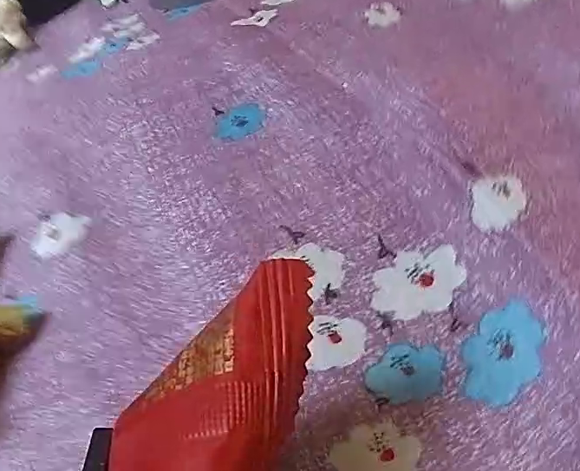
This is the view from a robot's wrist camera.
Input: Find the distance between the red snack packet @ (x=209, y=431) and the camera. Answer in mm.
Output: 74 millimetres
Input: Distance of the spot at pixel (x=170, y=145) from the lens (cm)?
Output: 21.9 centimetres
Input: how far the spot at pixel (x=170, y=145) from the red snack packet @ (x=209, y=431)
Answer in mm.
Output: 165 millimetres
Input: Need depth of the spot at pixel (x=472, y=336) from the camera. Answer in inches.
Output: 5.1 inches
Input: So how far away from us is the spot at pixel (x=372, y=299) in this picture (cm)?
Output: 14.5 centimetres
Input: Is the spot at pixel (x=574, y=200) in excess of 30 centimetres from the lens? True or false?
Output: false
